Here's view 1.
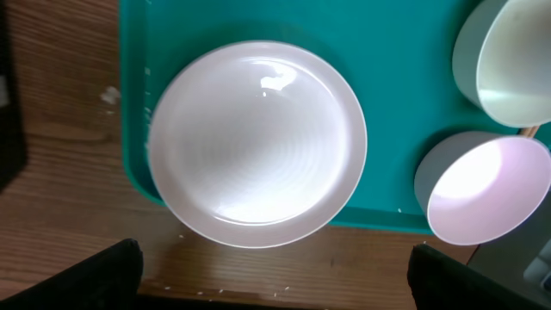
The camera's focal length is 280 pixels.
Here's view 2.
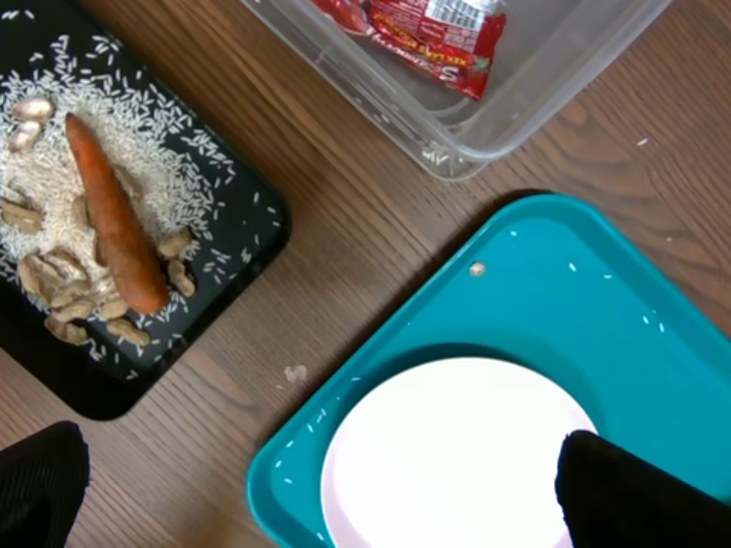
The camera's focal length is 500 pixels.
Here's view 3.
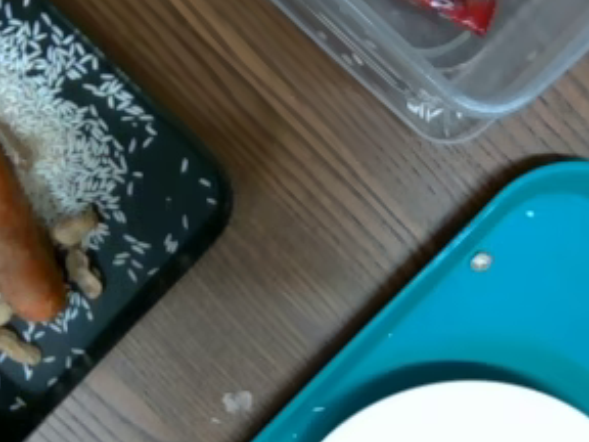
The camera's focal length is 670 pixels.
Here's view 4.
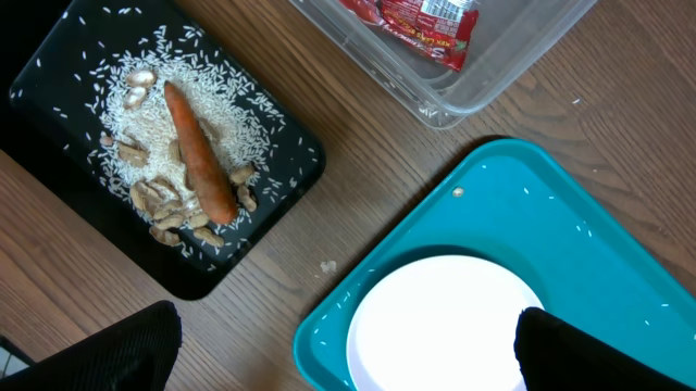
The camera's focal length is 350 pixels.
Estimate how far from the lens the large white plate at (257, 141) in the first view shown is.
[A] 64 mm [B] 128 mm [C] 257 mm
C
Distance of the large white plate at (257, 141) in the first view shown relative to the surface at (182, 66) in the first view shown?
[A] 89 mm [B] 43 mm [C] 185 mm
A
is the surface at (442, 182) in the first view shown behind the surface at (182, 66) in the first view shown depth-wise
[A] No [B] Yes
B
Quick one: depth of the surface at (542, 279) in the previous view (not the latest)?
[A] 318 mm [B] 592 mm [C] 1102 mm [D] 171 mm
A
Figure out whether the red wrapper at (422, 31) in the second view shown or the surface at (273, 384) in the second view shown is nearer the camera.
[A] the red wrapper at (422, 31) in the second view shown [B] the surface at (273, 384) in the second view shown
A
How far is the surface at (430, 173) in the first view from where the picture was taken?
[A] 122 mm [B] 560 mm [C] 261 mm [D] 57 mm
C
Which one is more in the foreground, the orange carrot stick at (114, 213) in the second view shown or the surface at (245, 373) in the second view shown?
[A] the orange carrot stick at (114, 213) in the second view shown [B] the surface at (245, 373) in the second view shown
A
